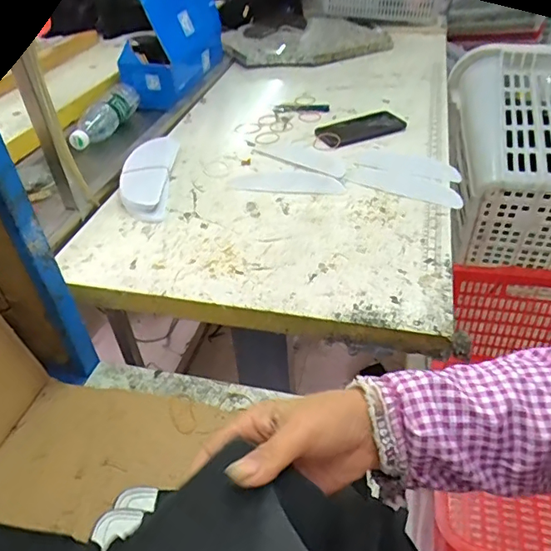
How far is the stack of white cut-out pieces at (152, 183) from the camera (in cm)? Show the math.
Endpoints: (160, 137), (142, 220)
Physical size ≈ 14.4 cm
Size in the image = √((160 - 142)² + (220 - 137)²) = 85 px
Focal length ≈ 500 px
Distance = focal length · physical size / size in the image = 500 · 14.4 / 85 = 84.7 cm
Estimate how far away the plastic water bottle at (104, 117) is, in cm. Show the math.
Endpoints: (73, 148), (134, 89)
Physical size ≈ 17.9 cm
Size in the image = √((134 - 73)² + (148 - 89)²) = 85 px
Distance = focal length · physical size / size in the image = 500 · 17.9 / 85 = 105.3 cm
